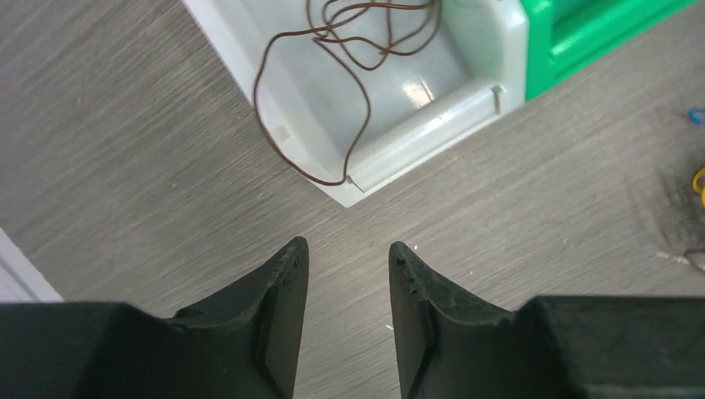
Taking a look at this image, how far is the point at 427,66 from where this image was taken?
227 mm

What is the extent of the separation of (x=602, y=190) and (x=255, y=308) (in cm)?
25.5

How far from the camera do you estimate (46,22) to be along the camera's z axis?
235 mm

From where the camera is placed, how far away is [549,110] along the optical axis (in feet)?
0.76

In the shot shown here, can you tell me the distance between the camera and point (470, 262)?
26.2cm

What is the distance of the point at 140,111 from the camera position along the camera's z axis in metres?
0.25

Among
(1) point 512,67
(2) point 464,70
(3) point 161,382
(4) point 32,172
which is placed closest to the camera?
(3) point 161,382

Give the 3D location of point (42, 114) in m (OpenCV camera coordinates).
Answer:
(-0.219, -0.062, 0.252)

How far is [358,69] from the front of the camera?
0.23m

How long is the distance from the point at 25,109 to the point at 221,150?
143 millimetres

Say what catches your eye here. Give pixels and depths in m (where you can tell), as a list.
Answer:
- brown cable (256, 87)
- white bin (431, 125): 0.195 m

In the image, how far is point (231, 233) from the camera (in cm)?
26.7

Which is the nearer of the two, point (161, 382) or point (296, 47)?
point (161, 382)

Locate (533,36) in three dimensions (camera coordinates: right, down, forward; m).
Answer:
(0.080, -0.073, 0.158)

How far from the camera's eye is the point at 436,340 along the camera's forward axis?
0.205 feet

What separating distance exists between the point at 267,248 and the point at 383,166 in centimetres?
11.6

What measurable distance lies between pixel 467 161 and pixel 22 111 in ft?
1.03

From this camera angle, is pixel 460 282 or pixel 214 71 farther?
pixel 460 282
